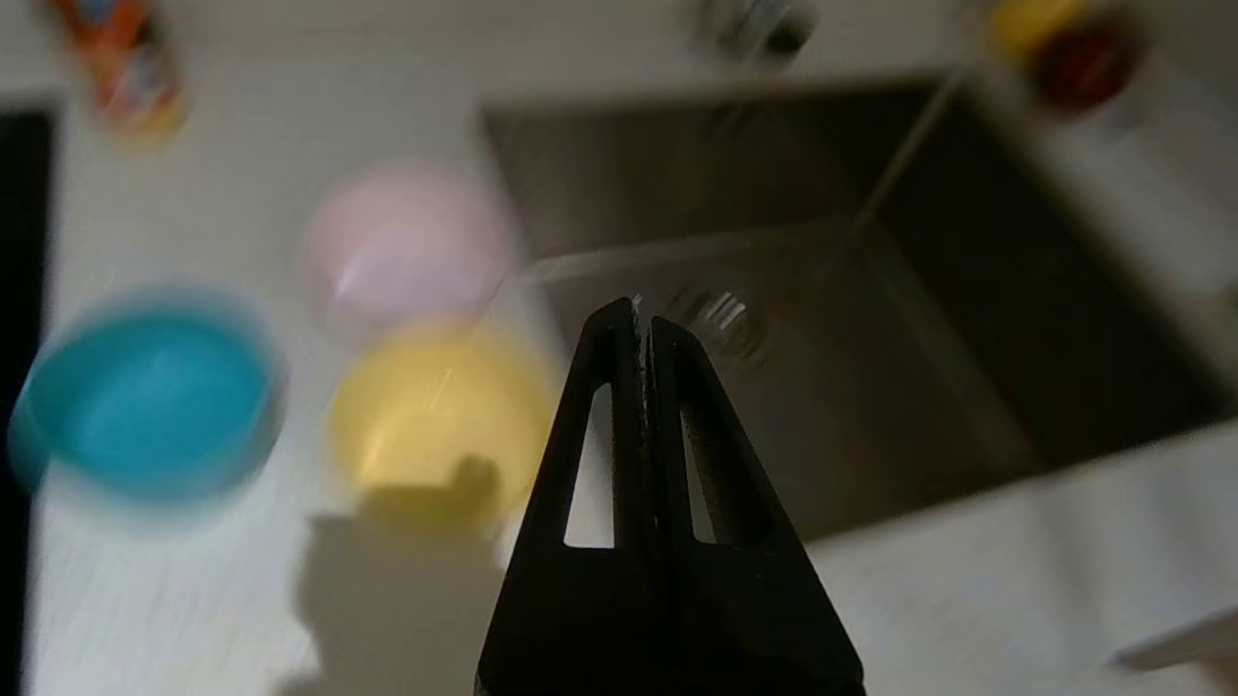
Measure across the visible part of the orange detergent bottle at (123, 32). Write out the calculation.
True size ≈ 5.1 cm
Edges: (79, 53), (154, 18)
Size in pixels = √((154 - 79)² + (53 - 18)²) = 83 px
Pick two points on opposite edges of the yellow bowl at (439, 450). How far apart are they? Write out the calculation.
True size ≈ 11.2 cm
Edges: (435, 527), (447, 328)
Size in pixels = √((447 - 435)² + (527 - 328)²) = 199 px
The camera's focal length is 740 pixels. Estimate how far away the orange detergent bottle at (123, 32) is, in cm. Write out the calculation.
Depth = focal length × true size / size in pixels = 740 × 5.1 / 83 = 45.5 cm
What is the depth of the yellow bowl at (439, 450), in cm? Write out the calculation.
Depth = focal length × true size / size in pixels = 740 × 11.2 / 199 = 41.6 cm
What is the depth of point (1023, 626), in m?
0.41
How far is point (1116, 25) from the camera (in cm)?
66.8
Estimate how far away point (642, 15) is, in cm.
69.8
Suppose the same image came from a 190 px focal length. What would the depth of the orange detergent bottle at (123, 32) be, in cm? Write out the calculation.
Depth = focal length × true size / size in pixels = 190 × 5.1 / 83 = 11.7 cm
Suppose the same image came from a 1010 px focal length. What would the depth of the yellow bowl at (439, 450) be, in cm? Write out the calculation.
Depth = focal length × true size / size in pixels = 1010 × 11.2 / 199 = 56.8 cm
